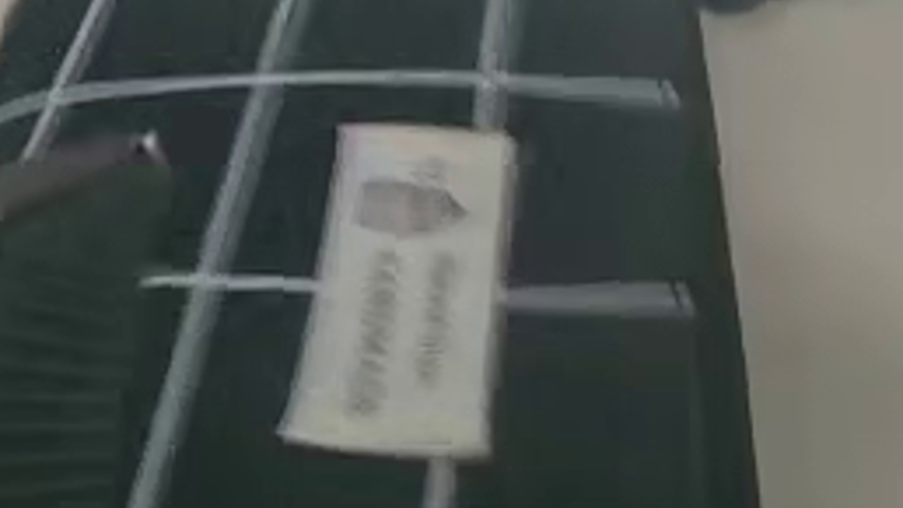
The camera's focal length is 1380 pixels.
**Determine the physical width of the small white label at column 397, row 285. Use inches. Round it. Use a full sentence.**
For the small white label at column 397, row 285, the width is 1 inch.

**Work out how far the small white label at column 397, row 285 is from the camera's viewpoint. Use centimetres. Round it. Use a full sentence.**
The z-distance from the camera to the small white label at column 397, row 285 is 17 centimetres.

